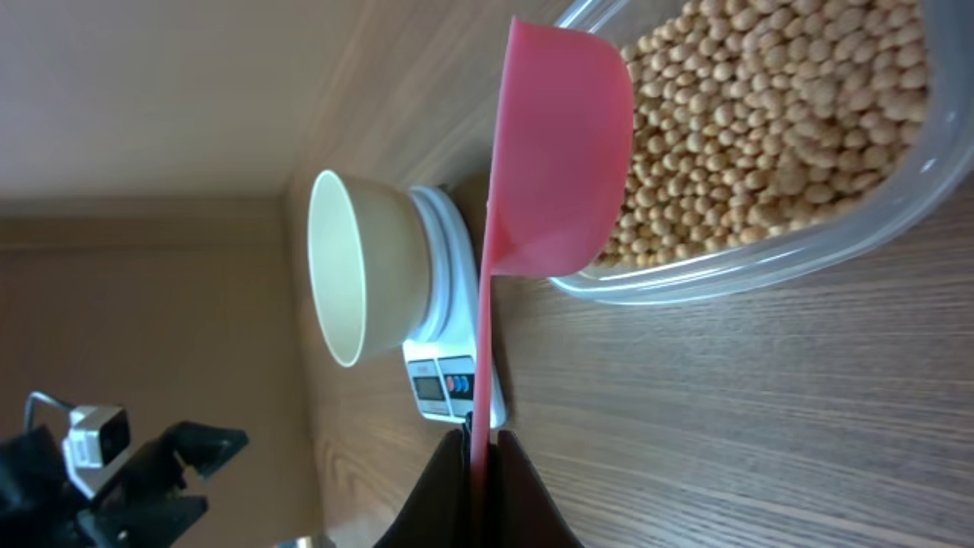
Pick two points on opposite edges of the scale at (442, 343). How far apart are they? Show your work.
Actual size ≈ 21.7 cm
Edges: (438, 189), (441, 420)
Size in pixels = √((441 - 438)² + (420 - 189)²) = 231 px
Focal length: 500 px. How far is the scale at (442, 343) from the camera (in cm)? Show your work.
Depth = focal length × actual size / size in pixels = 500 × 21.7 / 231 = 47.0 cm
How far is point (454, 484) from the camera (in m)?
0.070
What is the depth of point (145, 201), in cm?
104.1
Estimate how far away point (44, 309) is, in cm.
93.6
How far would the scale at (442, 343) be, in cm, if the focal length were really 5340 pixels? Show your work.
Depth = focal length × actual size / size in pixels = 5340 × 21.7 / 231 = 501.6 cm
